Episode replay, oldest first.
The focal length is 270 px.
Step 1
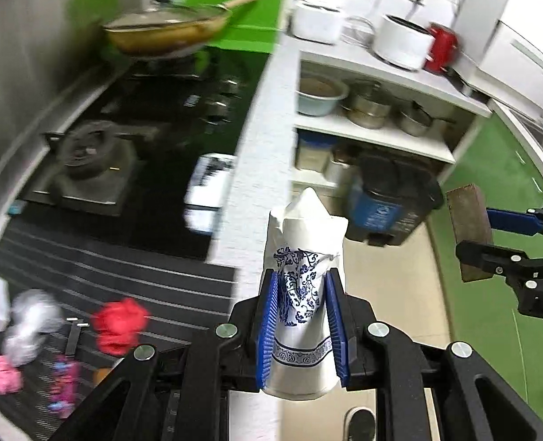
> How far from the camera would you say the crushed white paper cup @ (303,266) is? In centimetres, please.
11.0cm.
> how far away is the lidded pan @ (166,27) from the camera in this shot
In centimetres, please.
42.5cm.
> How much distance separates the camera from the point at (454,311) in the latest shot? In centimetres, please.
104.2cm.
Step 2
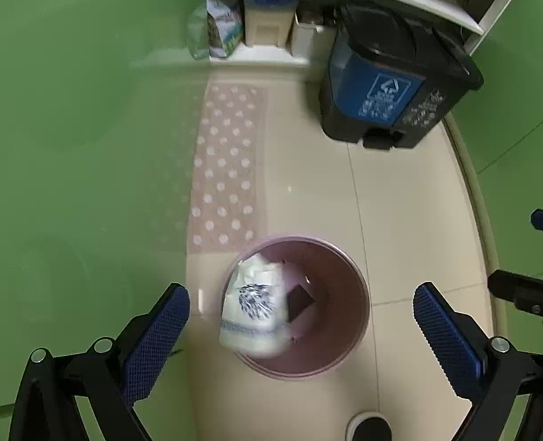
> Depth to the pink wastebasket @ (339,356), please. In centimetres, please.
34.6cm.
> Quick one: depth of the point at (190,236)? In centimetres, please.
67.6cm.
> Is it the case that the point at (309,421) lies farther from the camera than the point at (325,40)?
No.
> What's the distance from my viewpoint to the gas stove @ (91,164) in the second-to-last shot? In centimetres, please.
34.8cm.
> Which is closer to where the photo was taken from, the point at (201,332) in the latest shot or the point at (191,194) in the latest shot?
The point at (201,332) in the latest shot.
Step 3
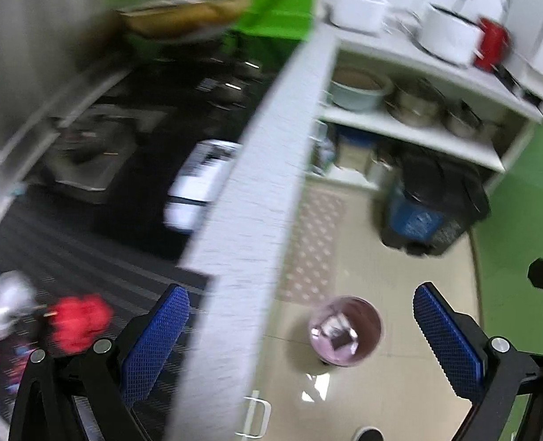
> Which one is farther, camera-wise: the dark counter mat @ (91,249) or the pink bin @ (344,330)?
The pink bin.
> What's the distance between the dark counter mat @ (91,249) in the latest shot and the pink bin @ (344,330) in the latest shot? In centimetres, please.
81.7cm.
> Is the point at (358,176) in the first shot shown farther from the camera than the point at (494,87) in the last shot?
Yes.
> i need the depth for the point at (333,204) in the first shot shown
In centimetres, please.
144.6cm.
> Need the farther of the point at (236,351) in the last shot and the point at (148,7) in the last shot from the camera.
The point at (148,7) in the last shot.
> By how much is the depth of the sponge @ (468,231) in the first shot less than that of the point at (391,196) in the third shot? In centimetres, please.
97.3cm.
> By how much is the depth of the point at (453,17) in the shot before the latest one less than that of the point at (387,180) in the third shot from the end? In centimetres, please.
52.2cm.
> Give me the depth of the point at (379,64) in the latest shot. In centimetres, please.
103.4cm.
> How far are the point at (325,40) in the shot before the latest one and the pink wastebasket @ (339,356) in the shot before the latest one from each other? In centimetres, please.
85.5cm.
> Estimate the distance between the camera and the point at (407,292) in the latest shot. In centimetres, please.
104.4cm.
